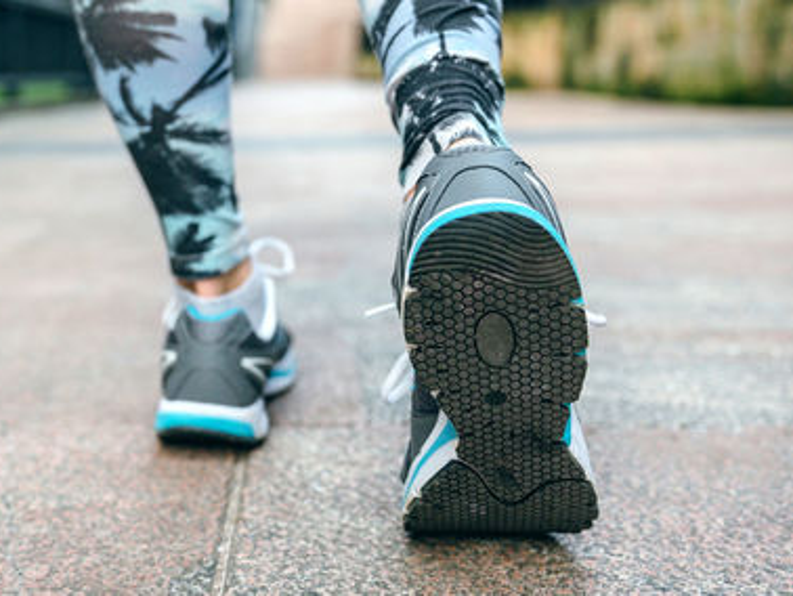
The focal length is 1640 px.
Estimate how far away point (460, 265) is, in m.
0.878
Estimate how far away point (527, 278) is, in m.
0.875
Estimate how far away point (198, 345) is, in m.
1.187
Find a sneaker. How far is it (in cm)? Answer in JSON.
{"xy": [489, 353], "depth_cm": 89.6}
